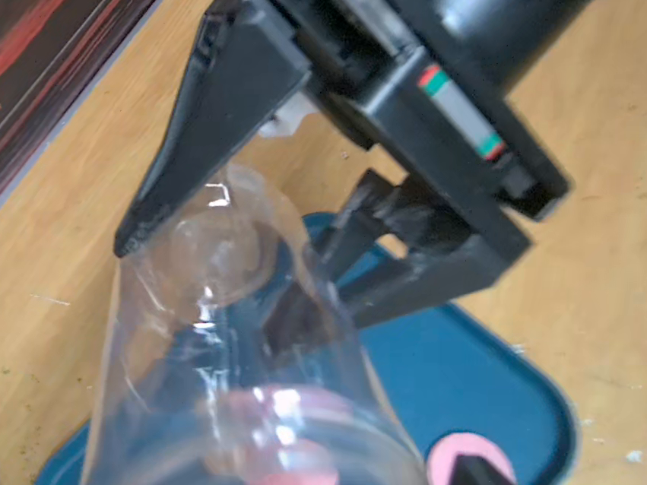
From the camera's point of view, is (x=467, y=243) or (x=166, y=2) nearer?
(x=467, y=243)

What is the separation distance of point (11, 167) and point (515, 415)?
1.702 ft

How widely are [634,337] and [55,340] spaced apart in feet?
1.31

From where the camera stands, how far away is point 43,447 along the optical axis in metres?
0.36

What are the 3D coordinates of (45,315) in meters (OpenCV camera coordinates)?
(-0.242, 0.061, 0.412)

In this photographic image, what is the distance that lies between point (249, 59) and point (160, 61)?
1.570 feet

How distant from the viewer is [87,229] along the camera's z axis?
1.465 ft

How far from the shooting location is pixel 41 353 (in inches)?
15.62

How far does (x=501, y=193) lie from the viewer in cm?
15.2

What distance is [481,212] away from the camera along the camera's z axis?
14.4 centimetres

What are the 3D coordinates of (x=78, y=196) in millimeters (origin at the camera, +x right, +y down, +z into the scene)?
(-243, -42, 468)

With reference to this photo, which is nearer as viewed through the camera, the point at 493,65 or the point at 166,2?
the point at 493,65

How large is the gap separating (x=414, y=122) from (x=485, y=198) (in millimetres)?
30

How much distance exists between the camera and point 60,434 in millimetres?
364

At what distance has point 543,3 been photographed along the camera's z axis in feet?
0.45

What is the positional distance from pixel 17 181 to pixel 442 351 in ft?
1.44

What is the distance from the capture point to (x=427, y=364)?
349 millimetres

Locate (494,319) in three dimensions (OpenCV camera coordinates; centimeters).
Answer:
(10.1, 4.3, 35.8)

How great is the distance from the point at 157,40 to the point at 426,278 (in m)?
0.51

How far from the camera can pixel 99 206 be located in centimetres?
45.7
